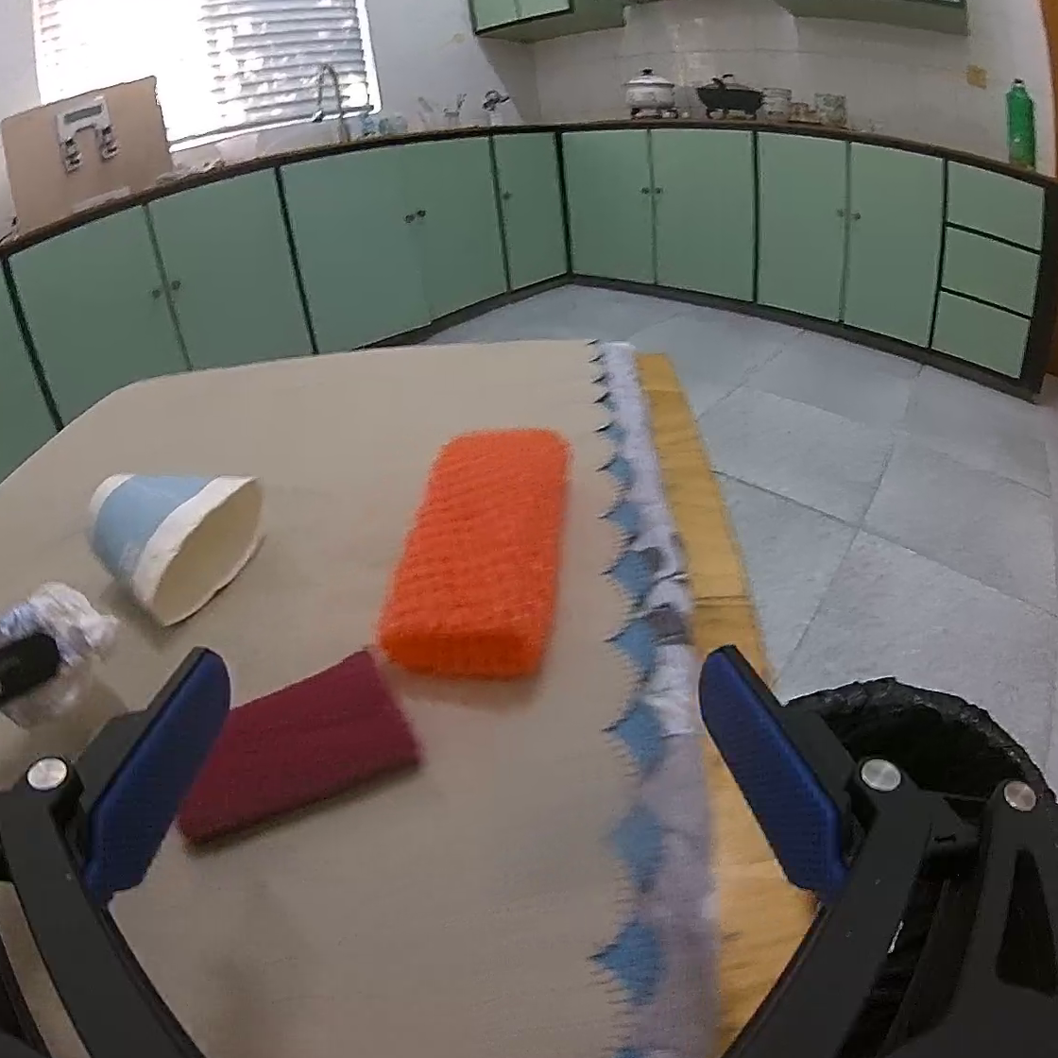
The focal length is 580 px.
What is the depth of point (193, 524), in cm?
22.7
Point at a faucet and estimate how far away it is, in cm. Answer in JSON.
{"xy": [324, 70], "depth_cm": 184.4}
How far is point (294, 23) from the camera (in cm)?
171.3
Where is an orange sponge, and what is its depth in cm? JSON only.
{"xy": [471, 599], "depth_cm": 18.9}
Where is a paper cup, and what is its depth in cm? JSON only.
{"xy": [172, 538], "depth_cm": 21.9}
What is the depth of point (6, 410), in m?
1.191
